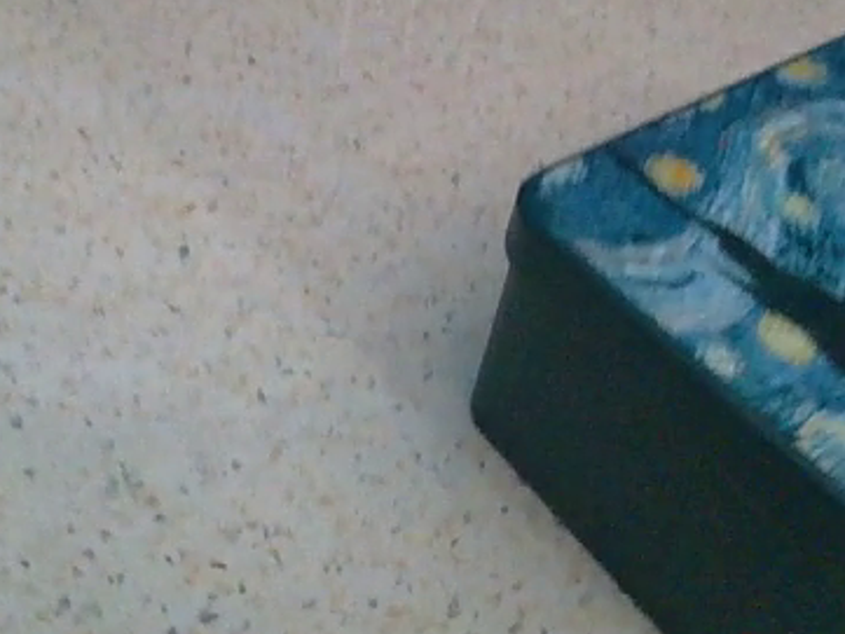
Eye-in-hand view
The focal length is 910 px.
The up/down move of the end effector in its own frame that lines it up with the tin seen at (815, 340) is 3.0 centimeters down.
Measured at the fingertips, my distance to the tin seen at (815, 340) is 11.1 centimeters.
